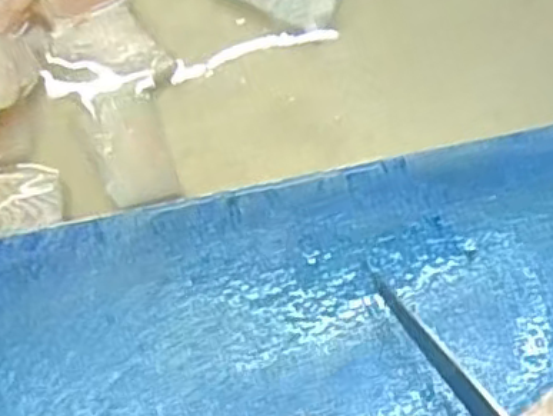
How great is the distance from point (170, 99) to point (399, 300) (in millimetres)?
196

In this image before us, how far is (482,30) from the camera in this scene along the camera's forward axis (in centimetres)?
56.7

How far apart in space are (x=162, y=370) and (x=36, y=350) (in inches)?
2.76

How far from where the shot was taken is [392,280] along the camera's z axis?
485 millimetres

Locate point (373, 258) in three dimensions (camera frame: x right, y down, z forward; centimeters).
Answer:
(5.6, 2.9, 49.2)

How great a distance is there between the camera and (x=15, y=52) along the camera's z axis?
560 mm

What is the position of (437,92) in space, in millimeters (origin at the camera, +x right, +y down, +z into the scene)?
(105, -76, 553)

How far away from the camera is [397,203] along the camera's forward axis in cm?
50.5

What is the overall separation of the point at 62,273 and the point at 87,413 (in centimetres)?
8.3

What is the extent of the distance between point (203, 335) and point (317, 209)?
0.099 m

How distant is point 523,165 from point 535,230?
4.5 centimetres

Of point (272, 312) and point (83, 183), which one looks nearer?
point (272, 312)

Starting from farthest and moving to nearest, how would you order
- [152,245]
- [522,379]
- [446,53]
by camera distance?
[446,53]
[152,245]
[522,379]

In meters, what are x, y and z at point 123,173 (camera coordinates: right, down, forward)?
(-0.091, -0.020, 0.539)

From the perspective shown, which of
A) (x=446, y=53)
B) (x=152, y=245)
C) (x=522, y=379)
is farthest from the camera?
(x=446, y=53)

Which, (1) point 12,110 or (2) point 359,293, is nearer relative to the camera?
(2) point 359,293

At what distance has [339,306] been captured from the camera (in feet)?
1.585

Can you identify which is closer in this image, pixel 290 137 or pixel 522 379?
pixel 522 379

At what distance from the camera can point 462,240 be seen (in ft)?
1.613

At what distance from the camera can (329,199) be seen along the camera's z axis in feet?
1.674

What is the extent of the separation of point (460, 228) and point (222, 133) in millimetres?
162

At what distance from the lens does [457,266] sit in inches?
19.12

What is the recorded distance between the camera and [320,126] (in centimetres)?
54.7
